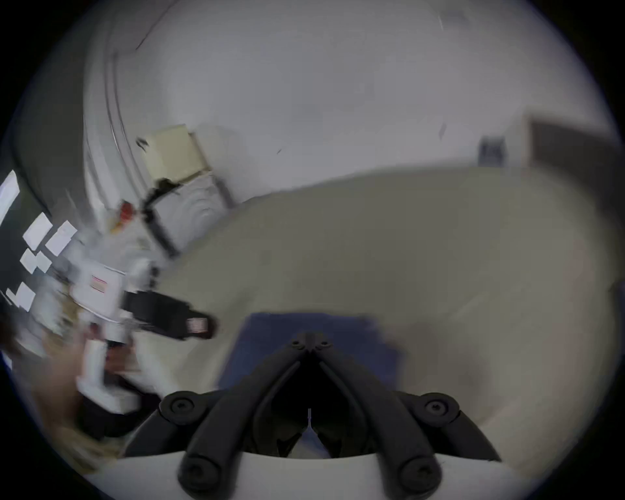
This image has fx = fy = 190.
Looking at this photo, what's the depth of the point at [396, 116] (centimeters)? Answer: Approx. 59.7 centimetres
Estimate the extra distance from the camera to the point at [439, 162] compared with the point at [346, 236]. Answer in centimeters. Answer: Approx. 6.6 centimetres
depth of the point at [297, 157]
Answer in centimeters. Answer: Approx. 82.7 centimetres
